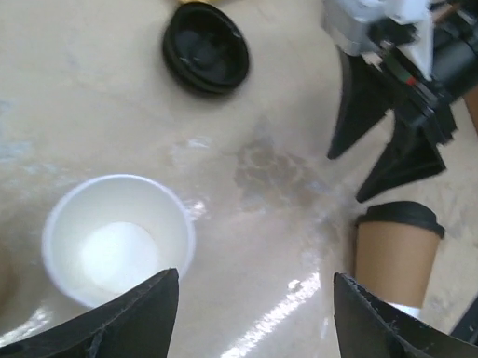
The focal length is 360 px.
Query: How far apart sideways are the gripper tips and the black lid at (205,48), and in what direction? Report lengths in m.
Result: 0.059 meters left
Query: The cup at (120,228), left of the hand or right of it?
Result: Left
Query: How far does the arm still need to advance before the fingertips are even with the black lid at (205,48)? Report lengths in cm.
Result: 29.1 centimeters
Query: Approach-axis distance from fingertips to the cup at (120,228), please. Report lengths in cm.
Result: 12.3 centimeters
